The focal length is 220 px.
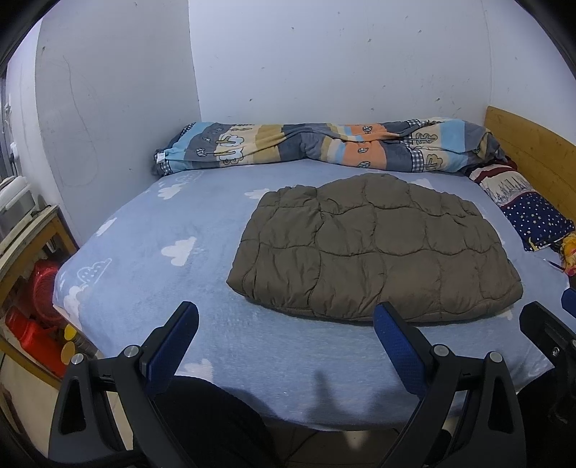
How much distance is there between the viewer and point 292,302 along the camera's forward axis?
29.9 centimetres

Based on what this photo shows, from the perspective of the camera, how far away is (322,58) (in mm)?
921

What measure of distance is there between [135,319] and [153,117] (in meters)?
0.987

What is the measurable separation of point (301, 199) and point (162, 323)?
342 mm

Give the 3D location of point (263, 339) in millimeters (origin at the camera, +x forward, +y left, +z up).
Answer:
(306, 34, -147)

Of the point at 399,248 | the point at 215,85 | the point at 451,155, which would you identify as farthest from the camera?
the point at 215,85

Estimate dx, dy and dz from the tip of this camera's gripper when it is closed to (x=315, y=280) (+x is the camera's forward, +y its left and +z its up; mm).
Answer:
(171, -40, -20)

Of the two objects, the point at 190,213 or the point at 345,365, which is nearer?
the point at 345,365

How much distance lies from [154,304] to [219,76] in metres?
1.360

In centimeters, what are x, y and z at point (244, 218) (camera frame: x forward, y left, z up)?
(56.1, 10.8, 5.7)

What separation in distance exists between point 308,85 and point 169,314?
1.290 m

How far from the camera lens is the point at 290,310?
0.312 metres

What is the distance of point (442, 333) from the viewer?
269mm

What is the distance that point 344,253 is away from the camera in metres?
0.320

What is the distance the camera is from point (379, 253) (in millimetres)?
313

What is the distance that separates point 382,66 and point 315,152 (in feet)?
2.508

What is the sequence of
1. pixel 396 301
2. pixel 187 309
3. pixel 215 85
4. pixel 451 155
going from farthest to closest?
pixel 215 85 > pixel 451 155 > pixel 396 301 > pixel 187 309

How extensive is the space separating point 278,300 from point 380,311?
0.701 feet

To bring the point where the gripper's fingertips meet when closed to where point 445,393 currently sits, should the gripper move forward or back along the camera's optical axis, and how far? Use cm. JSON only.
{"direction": "back", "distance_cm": 8.8}

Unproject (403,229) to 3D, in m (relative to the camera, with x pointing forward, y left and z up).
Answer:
(0.326, -0.190, 0.018)

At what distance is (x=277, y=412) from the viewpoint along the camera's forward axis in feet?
0.762

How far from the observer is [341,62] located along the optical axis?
0.919 m

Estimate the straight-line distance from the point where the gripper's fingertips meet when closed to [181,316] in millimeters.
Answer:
63

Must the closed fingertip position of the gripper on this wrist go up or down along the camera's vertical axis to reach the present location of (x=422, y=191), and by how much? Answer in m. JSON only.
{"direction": "up", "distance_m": 0.136}

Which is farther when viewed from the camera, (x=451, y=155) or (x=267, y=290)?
(x=451, y=155)

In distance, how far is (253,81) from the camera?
1068mm

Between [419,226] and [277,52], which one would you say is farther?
[277,52]
